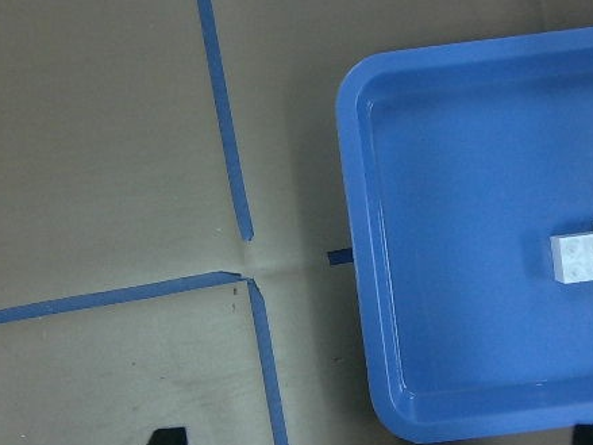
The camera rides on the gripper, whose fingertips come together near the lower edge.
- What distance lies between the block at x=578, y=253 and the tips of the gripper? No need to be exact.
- 12 inches
